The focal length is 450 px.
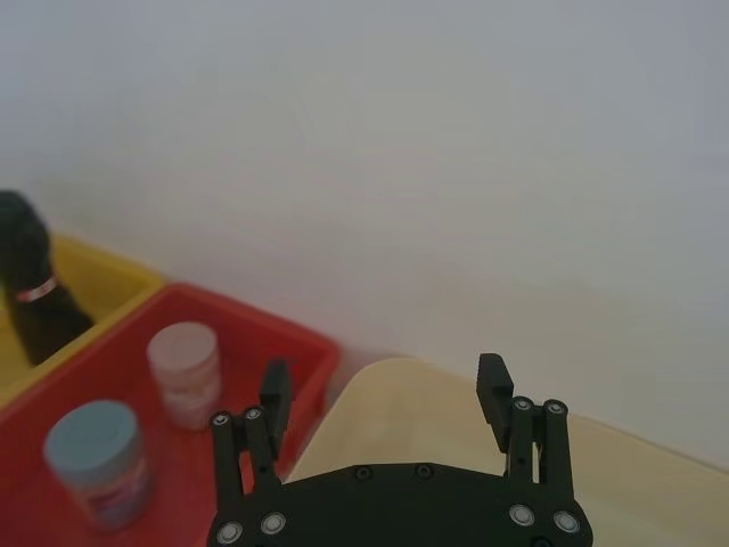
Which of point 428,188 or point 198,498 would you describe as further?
point 198,498

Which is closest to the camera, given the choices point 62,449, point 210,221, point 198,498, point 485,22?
point 485,22

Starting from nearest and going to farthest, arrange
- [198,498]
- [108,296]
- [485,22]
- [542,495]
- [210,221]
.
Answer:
1. [542,495]
2. [485,22]
3. [198,498]
4. [210,221]
5. [108,296]

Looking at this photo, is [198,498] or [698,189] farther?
[198,498]

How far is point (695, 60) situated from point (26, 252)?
0.438 m

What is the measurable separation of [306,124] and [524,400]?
22.4cm

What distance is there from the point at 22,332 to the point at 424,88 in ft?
1.252

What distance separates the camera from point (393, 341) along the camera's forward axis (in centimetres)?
37.1

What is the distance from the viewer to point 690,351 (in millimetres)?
279

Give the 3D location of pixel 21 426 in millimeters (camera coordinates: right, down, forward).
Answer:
(-236, 105, 303)

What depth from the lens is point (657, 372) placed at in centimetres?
29.5

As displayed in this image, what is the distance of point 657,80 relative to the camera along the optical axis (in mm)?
215

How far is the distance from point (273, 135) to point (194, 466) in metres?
0.261

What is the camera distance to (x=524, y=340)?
1.055 feet

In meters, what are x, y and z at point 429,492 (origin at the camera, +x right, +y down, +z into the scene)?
(0.015, 0.053, 0.107)

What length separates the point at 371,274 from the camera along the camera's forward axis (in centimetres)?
34.4

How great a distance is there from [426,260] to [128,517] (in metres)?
0.270

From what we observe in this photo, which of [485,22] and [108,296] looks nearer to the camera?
[485,22]

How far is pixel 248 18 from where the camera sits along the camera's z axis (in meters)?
0.274

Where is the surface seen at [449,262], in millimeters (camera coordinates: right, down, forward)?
(58, -7, 312)

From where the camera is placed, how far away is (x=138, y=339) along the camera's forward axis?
384 mm

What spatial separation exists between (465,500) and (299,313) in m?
0.302

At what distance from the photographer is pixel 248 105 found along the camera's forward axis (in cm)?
30.7
